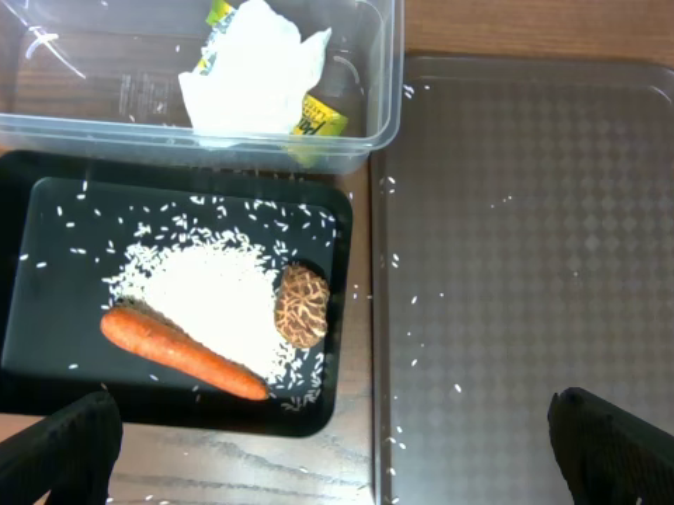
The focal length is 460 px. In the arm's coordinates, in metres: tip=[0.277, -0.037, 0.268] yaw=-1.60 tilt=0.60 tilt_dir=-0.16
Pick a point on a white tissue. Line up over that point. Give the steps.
White tissue: at (243, 98)
Going straight down, the gripper lands at: (305, 342)
Gap right in the image ≈ -0.049 m
Gap up in the image ≈ 0.182 m
Image right, in the arm's axes = (cos(yaw), sin(yaw)) = (cos(-1.60), sin(-1.60)) = (-0.029, -1.000)
Image up, in the arm's axes = (-sin(yaw), cos(yaw)) = (1.000, -0.029)
Move = gap right × image right + gap up × image up = -0.049 × (-0.029, -1.000) + 0.182 × (1.000, -0.029) = (0.183, 0.044) m
New position = tip + move = (0.277, -0.037) + (0.183, 0.044) = (0.460, 0.007) m
Distance to move = √(0.183² + 0.044²) = 0.188 m
Already lined up (within 0.02 m)? 0.188 ≥ 0.02, so no
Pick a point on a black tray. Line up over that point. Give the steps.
Black tray: at (31, 309)
Going straight down, the gripper lands at: (305, 342)
Gap right in the image ≈ -0.215 m
Gap up in the image ≈ 0.024 m
Image right, in the arm's axes = (cos(yaw), sin(yaw)) = (cos(-1.60), sin(-1.60)) = (-0.029, -1.000)
Image up, in the arm's axes = (-sin(yaw), cos(yaw)) = (1.000, -0.029)
Move = gap right × image right + gap up × image up = -0.215 × (-0.029, -1.000) + 0.024 × (1.000, -0.029) = (0.030, 0.214) m
New position = tip + move = (0.277, -0.037) + (0.030, 0.214) = (0.307, 0.177) m
Distance to move = √(0.030² + 0.214²) = 0.216 m
Already lined up (within 0.02 m)? 0.216 ≥ 0.02, so no
